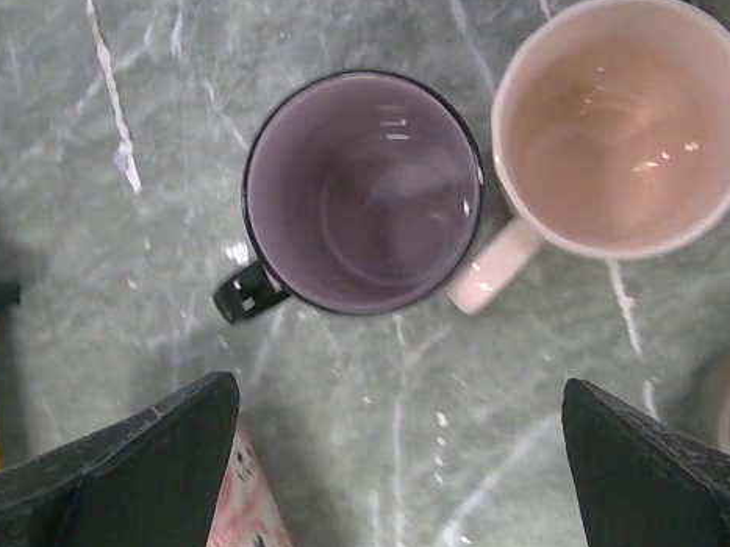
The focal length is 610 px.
Panning a tight window horizontally from the peach mug near (632, 121) toward the mauve mug near (363, 191): is that a pan to the left or right? left
Is the peach mug near (632, 121) less or more of a hazard to an arm working on the left side of the view than to one on the right? less
